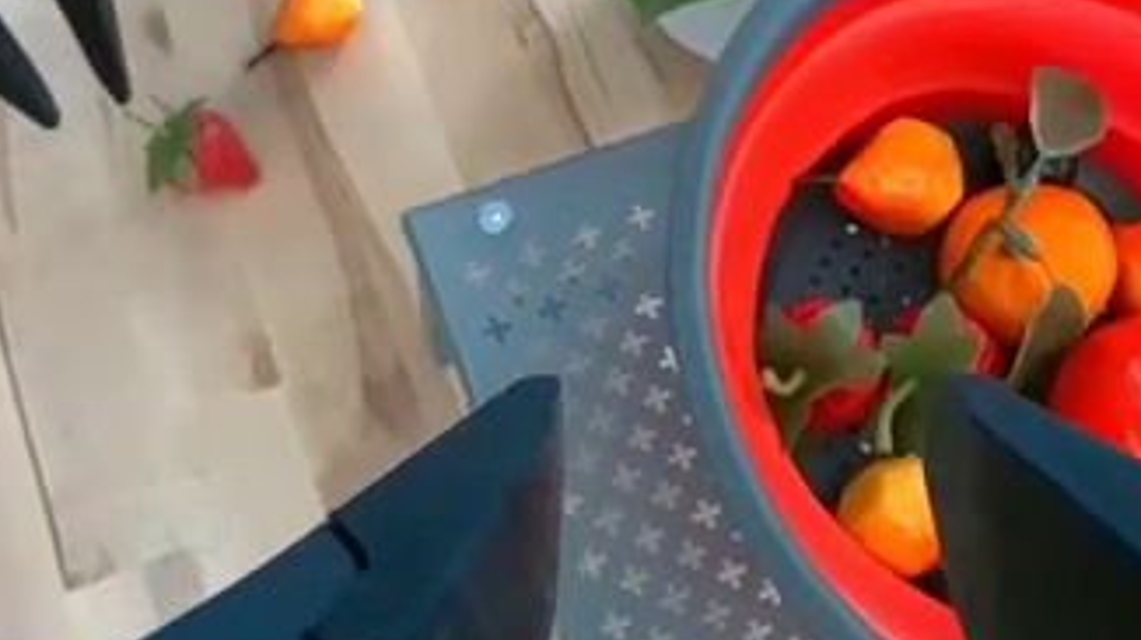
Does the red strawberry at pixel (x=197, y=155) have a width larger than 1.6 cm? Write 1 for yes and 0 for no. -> 1
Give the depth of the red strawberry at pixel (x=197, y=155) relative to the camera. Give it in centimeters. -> Roughly 43.4 cm.
